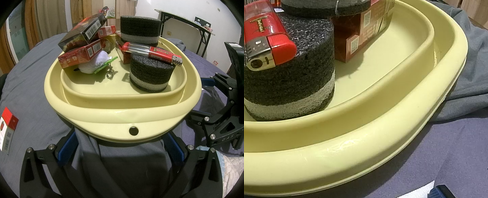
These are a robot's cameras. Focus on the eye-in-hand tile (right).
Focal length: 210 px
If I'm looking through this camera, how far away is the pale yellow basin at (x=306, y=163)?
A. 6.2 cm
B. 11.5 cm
A
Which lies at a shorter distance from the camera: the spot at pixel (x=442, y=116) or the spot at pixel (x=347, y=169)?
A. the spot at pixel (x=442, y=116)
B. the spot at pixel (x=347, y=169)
B
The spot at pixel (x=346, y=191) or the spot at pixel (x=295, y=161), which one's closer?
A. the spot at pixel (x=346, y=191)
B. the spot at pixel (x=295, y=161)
B
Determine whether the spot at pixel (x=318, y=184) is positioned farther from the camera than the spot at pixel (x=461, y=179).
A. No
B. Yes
A
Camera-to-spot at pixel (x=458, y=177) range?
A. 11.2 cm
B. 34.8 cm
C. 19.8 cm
A
